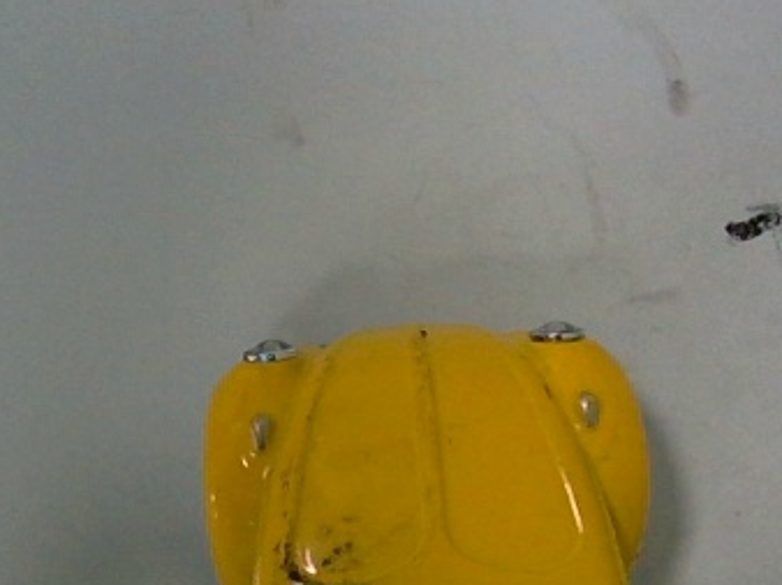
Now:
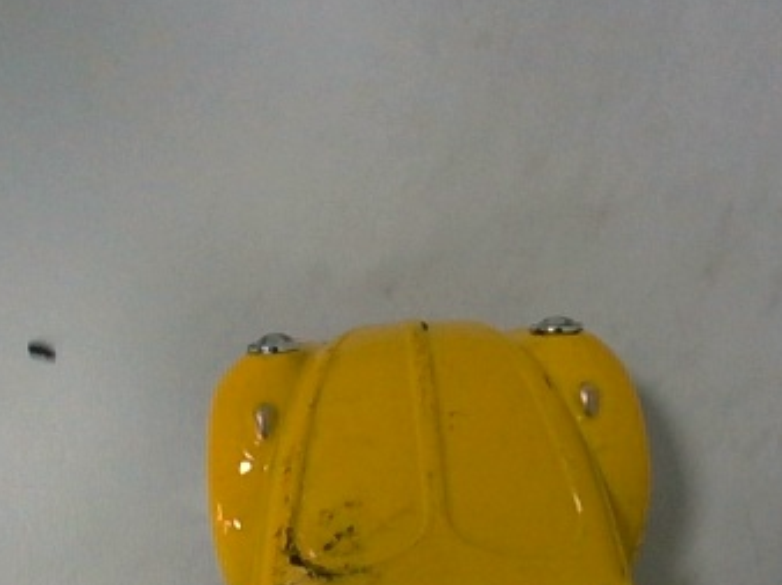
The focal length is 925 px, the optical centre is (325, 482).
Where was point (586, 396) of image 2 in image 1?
moved
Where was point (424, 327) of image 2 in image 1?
moved
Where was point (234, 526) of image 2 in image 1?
moved
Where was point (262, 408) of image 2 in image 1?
moved
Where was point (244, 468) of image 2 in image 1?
moved
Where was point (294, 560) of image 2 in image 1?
moved
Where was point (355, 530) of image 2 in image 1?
moved
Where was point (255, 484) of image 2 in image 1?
moved
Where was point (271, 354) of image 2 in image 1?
moved
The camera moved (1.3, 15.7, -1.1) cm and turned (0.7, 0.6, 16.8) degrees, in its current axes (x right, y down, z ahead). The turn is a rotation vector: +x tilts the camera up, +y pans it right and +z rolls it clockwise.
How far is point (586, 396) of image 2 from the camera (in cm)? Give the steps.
In image 1: it moved, so can't triangulate
Depth ≈ 9.5 cm
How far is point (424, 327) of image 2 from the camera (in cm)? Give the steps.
In image 1: it moved, so can't triangulate
Depth ≈ 9.9 cm
